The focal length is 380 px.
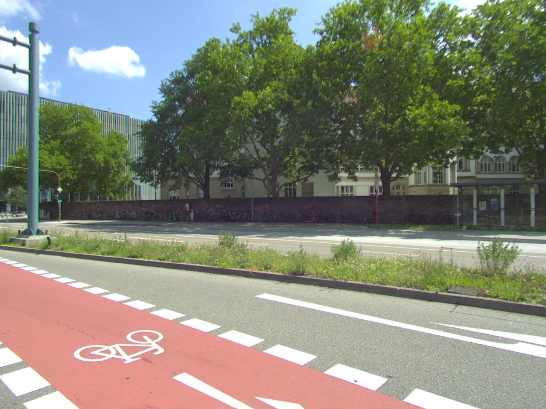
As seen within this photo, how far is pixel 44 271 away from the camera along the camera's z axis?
8.50m

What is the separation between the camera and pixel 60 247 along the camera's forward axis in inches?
433

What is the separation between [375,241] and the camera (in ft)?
61.1

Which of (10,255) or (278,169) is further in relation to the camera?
(278,169)

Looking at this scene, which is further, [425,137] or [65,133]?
[65,133]

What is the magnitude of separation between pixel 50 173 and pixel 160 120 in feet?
60.8

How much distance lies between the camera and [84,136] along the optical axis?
49416 mm

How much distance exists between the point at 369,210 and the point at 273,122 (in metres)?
10.5

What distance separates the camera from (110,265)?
9106mm

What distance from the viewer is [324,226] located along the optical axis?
2905 centimetres

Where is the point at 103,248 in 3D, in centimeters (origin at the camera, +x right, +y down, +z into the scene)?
(-480, 122, 1076)

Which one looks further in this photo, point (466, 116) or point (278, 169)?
point (278, 169)

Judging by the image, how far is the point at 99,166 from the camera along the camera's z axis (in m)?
49.8

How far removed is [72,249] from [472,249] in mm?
13959

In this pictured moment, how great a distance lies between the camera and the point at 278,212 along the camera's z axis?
112 ft

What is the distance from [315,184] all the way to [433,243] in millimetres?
27627

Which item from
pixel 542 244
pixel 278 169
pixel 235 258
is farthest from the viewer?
pixel 278 169

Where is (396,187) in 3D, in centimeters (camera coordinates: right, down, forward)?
(1904, -250, 5941)

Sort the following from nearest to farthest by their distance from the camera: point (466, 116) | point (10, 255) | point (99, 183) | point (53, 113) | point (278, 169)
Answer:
point (10, 255)
point (466, 116)
point (278, 169)
point (53, 113)
point (99, 183)

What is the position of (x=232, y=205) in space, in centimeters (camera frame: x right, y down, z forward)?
(-386, 10, 3633)

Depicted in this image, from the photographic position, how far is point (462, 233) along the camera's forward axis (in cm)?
1977

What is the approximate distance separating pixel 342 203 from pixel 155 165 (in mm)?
18059

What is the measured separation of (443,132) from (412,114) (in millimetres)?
2045
